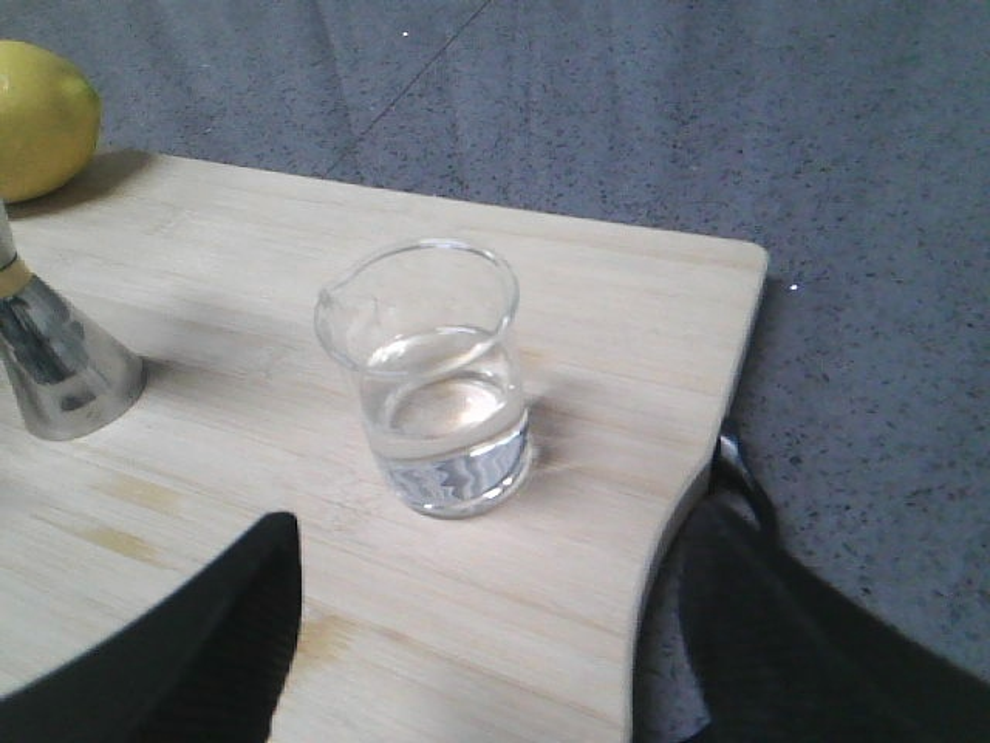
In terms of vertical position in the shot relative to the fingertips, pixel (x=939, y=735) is further down.
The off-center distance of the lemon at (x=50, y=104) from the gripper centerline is 18.9cm left.
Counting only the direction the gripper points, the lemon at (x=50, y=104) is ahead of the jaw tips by 24.6cm.
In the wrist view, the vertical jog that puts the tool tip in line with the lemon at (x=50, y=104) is 5.7cm up.
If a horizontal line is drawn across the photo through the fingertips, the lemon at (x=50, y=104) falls above it.
